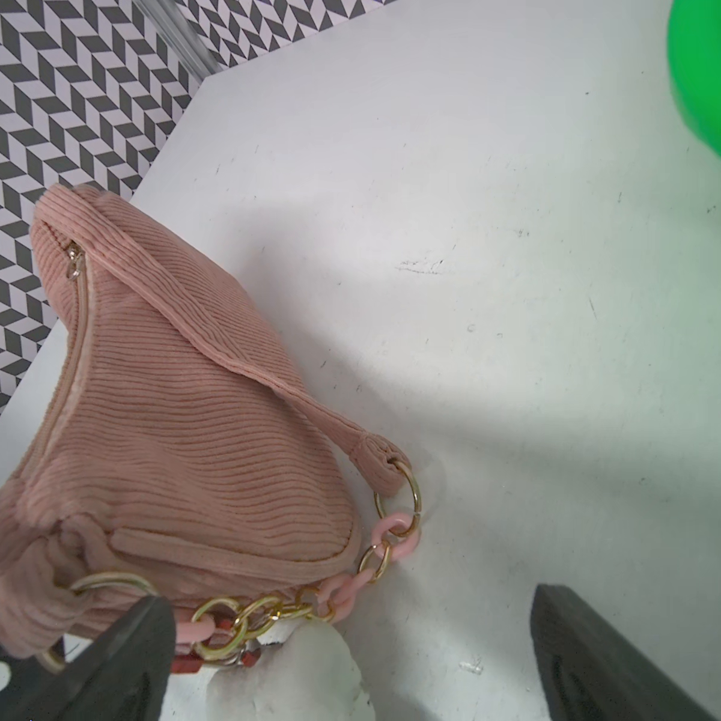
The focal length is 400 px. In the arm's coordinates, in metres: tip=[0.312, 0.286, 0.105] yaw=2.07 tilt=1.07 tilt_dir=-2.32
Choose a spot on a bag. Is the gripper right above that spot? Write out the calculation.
Bag: pixel (176, 479)
Spot straight below the gripper: (437, 614)
Offset right in the picture ≈ -0.059 m
Offset up in the picture ≈ 0.037 m
Picture right, in the arm's axes = (cos(yaw), sin(yaw)) = (cos(2.07), sin(2.07)) = (-0.479, 0.878)
Picture up, in the arm's axes = (-sin(yaw), cos(yaw)) = (-0.878, -0.479)
Move = offset right * picture right + offset up * picture up = -0.059 * (-0.479, 0.878) + 0.037 * (-0.878, -0.479) = (-0.004, -0.070) m
Goal = tip + move = (0.312, 0.286) + (-0.004, -0.070) = (0.308, 0.216) m
Length of the move = sqrt((-0.004)^2 + (-0.070)^2) = 0.070 m
Lined up (within 0.02 m)? 0.070 >= 0.02, so no
